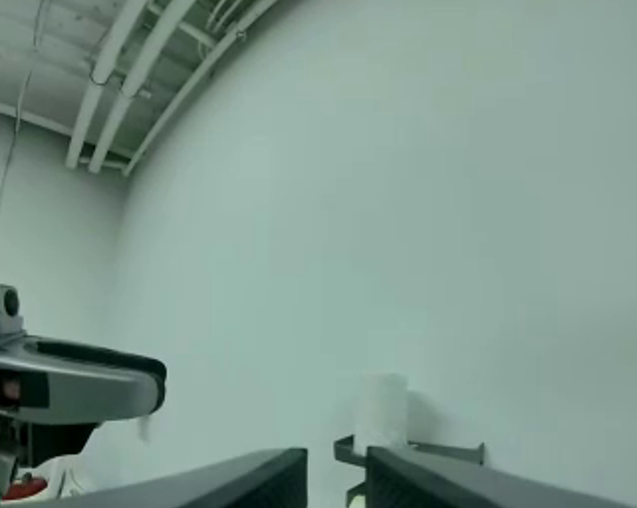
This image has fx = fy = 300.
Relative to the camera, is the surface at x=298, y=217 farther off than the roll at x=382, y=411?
yes

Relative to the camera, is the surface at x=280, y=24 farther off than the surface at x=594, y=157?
yes

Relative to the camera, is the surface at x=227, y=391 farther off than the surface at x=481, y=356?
yes

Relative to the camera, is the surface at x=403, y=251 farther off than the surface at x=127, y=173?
no

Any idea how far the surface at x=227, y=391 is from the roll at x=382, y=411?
45.3 cm

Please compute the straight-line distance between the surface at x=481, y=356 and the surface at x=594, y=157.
28.3 cm

